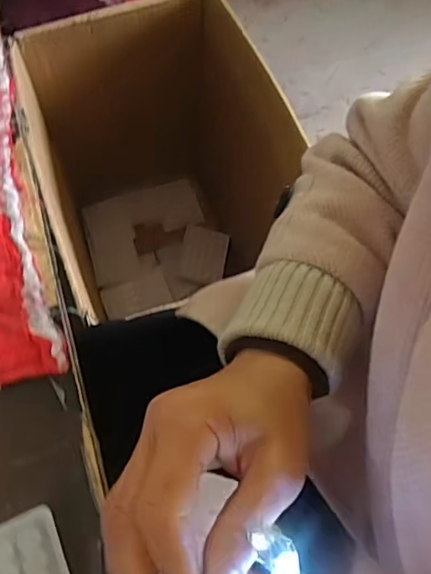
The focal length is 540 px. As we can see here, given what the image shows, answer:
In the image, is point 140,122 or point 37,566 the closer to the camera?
point 37,566

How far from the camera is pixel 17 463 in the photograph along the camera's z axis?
0.31 metres

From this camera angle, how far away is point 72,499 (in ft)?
1.00

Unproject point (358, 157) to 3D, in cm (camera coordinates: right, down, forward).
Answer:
(9.3, -8.7, 35.6)

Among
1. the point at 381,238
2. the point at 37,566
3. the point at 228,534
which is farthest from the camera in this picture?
the point at 381,238

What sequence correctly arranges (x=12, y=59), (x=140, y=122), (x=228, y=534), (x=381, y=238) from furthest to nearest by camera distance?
(x=140, y=122) > (x=12, y=59) > (x=381, y=238) > (x=228, y=534)

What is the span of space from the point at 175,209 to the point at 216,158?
0.461ft

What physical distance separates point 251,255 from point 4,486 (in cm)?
86.3

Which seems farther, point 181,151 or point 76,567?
point 181,151

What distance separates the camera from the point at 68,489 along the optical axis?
305mm

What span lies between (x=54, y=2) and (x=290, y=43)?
2.092ft

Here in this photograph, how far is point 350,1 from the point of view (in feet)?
5.03

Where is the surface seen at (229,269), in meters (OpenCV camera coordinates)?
(0.024, -0.041, 1.115)

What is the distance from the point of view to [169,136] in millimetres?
947

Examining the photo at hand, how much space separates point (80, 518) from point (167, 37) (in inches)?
28.52

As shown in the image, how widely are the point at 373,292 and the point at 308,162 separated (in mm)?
108

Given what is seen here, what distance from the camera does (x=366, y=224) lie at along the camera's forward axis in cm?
32.9

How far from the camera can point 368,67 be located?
141.7cm

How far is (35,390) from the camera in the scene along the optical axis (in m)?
0.32

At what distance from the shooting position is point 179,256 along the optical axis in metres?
1.11

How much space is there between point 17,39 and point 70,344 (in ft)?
1.93

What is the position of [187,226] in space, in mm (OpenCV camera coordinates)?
(-62, -130, 1107)

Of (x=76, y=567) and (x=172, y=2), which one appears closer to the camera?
(x=76, y=567)
